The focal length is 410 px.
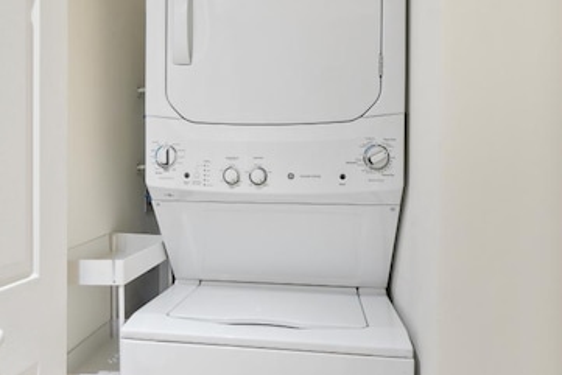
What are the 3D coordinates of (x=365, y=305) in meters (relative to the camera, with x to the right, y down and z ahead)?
(0.28, 0.40, 1.40)

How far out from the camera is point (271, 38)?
1367 mm

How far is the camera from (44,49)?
105cm

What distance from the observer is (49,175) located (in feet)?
3.50

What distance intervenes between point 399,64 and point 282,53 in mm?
372

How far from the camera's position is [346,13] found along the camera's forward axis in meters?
1.34

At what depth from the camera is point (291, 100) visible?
1.36m

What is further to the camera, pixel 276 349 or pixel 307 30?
pixel 307 30

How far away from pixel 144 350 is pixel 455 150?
948 millimetres

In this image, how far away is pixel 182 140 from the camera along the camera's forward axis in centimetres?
141

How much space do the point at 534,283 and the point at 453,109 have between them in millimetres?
397

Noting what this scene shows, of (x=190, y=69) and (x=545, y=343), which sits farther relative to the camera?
(x=190, y=69)

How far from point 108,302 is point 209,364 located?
29.0 inches

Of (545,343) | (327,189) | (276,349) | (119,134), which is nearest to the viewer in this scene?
(545,343)

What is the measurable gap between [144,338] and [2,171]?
57cm

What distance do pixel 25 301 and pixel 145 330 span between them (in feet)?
1.04

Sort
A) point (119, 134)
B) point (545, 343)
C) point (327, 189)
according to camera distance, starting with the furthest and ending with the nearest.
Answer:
point (119, 134)
point (327, 189)
point (545, 343)

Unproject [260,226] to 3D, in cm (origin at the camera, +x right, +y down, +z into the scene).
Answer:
(-8, 14, 148)

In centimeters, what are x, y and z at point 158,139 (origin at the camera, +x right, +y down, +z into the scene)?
(-43, -17, 142)

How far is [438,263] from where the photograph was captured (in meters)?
0.90

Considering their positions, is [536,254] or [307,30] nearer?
[536,254]

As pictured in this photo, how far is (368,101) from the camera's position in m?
1.34

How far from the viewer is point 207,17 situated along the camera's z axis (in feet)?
4.57
